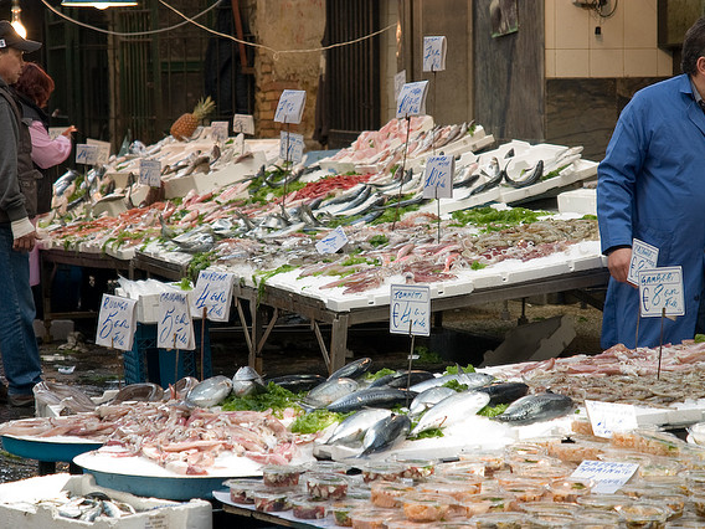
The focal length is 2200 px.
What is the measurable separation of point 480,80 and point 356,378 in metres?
14.1

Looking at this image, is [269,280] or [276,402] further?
[269,280]

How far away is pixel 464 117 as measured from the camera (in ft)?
76.9

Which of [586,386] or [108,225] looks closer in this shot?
[586,386]

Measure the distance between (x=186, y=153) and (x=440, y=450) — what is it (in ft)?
57.2

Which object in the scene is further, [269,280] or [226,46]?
[226,46]

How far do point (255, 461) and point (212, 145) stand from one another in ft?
57.5

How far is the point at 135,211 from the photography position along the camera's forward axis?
2083 cm

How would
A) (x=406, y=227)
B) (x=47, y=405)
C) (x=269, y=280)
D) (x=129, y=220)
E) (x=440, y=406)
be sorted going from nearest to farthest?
(x=440, y=406) → (x=47, y=405) → (x=269, y=280) → (x=406, y=227) → (x=129, y=220)

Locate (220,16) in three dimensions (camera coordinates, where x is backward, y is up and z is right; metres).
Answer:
(-33.90, 3.81, -2.04)

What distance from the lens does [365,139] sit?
71.9ft

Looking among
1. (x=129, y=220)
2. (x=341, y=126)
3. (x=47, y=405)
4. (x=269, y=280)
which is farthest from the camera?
(x=341, y=126)

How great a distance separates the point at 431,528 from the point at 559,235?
7765mm

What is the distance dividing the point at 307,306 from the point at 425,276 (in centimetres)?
67

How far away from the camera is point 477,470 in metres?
6.32

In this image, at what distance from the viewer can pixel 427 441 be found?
7151mm

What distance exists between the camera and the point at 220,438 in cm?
723

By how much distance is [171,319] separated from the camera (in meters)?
9.26

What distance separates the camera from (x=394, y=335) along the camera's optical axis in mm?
19962

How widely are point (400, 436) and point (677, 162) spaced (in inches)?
160

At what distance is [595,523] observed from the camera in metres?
5.25

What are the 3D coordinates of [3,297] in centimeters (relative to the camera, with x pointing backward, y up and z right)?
(-1391, -21, -221)

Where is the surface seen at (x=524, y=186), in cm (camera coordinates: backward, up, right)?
(-1643, 58, 128)
